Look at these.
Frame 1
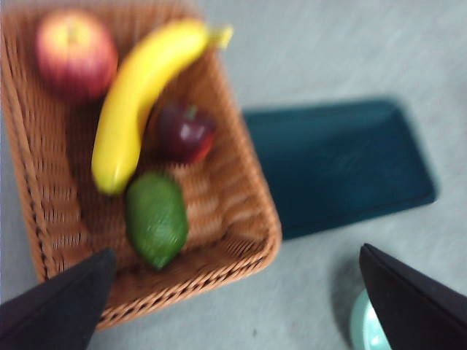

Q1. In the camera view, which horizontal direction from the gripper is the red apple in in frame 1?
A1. left

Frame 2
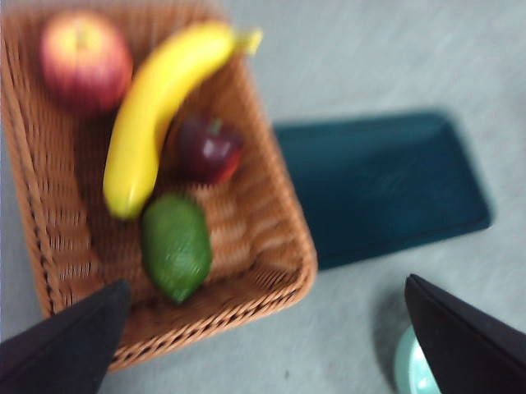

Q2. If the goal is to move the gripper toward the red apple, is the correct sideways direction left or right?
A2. left

